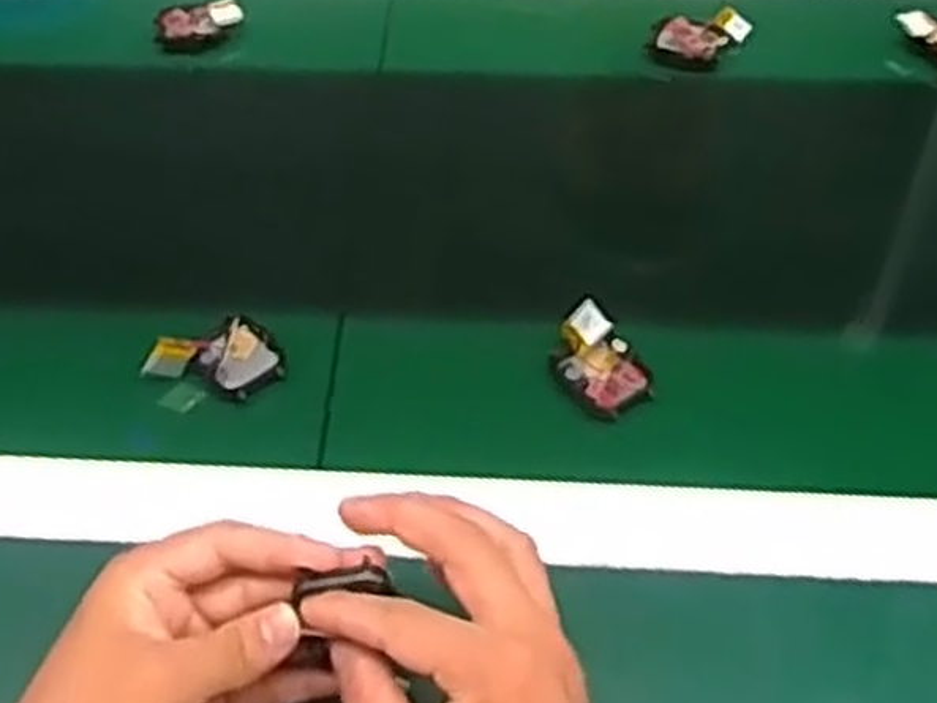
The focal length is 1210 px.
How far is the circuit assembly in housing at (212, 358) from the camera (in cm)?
60.2
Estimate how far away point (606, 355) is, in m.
0.572
